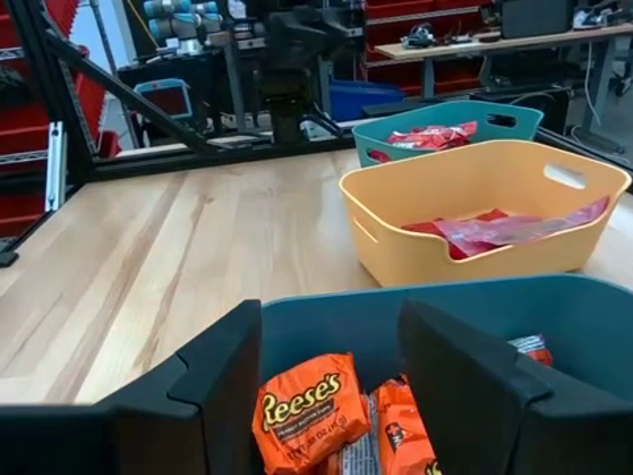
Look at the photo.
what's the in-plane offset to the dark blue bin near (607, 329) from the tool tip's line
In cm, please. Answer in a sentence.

Shift it 14.8 centimeters to the right and 6.2 centimeters down.

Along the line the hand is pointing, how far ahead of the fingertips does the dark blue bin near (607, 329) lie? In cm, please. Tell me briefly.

Roughly 9.0 centimeters ahead of the tips.

